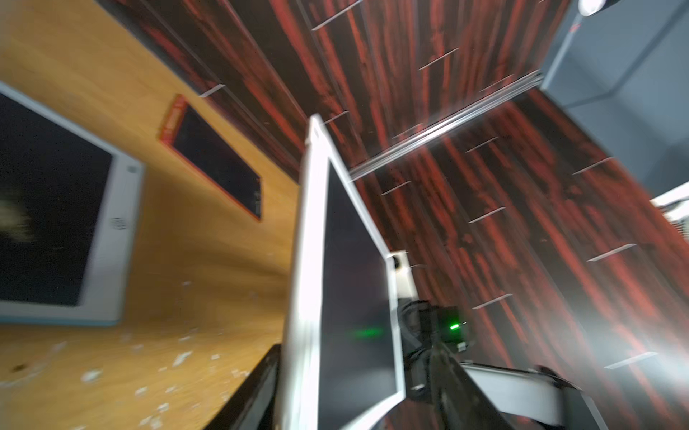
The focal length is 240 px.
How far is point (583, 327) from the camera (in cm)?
62.4
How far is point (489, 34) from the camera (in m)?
0.664
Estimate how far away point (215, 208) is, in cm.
40.6
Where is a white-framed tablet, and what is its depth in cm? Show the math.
Position in the image: (70, 181)
Opposite edges: (71, 122), (71, 324)
Apparent size = 324 - 122 = 202 px
Physical size: about 19.5 cm
Depth = focal length * physical size / apparent size = 240 * 19.5 / 202 = 23.2 cm
